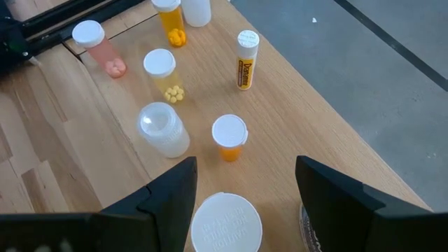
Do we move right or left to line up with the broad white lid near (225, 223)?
I'd say left.
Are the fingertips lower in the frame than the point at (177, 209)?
No.
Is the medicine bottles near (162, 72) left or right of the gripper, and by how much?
Close to 6.6 cm left.
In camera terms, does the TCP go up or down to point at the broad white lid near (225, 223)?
Head down to aim at the broad white lid near (225, 223).
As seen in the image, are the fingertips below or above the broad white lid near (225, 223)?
The fingertips appear above the broad white lid near (225, 223) in the image.
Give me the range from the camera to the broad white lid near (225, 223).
Looks like 14.3 cm.
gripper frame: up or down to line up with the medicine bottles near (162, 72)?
In the tool frame, the vertical direction toward the medicine bottles near (162, 72) is up.
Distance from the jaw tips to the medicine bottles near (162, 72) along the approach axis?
Approx. 9.7 cm.
